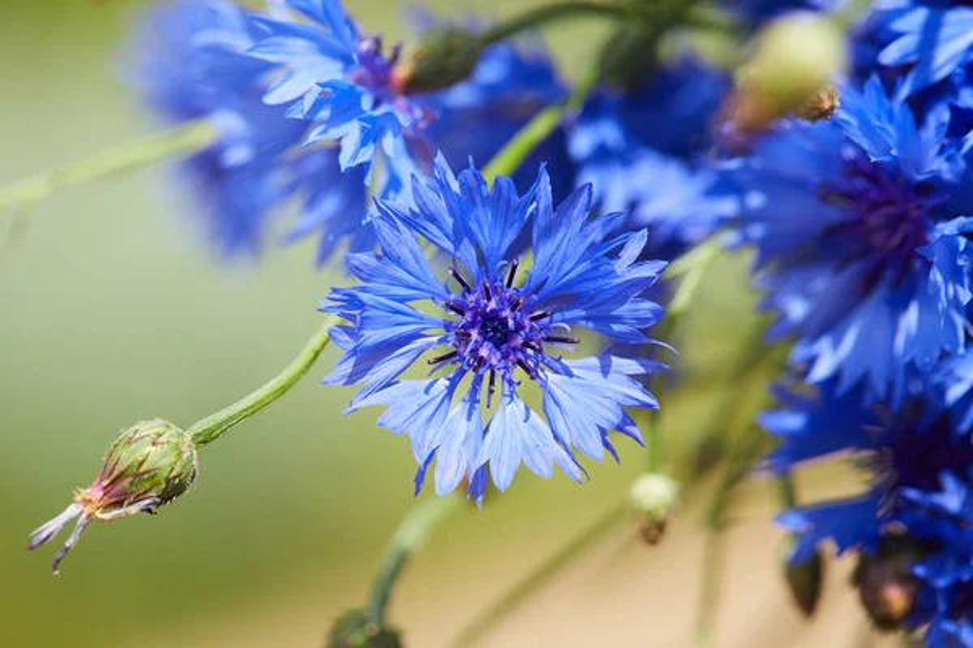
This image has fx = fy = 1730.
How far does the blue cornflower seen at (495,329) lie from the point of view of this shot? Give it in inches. Around 8.2 inches
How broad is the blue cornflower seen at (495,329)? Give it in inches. Around 1.6 inches
